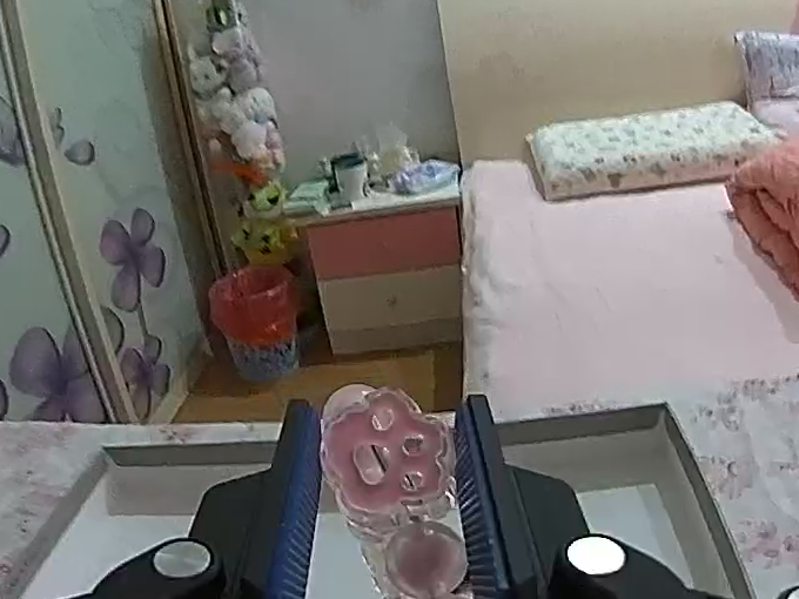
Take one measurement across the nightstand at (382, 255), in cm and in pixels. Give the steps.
Actual size ≈ 47.2 cm
Opposite edges: (374, 192), (395, 348)
Size in pixels = √((395 - 374)² + (348 - 192)²) = 157 px
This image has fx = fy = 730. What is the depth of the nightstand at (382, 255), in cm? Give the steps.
Distance = focal length · actual size / size in pixels = 730 · 47.2 / 157 = 219.5 cm
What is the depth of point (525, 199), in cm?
185.7
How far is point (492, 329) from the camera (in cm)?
123.7
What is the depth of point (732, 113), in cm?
194.5
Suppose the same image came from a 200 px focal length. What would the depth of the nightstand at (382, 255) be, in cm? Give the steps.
Distance = focal length · actual size / size in pixels = 200 · 47.2 / 157 = 60.1 cm
